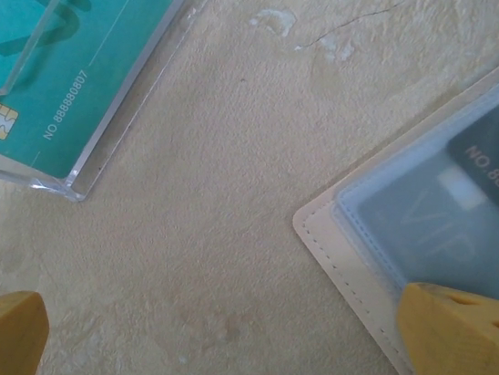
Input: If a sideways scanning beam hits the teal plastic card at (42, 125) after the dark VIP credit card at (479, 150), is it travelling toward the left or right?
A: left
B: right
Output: A
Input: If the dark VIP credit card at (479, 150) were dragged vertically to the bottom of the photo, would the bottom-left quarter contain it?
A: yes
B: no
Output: B
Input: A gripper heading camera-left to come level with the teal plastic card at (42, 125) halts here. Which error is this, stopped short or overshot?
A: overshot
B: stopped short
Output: B
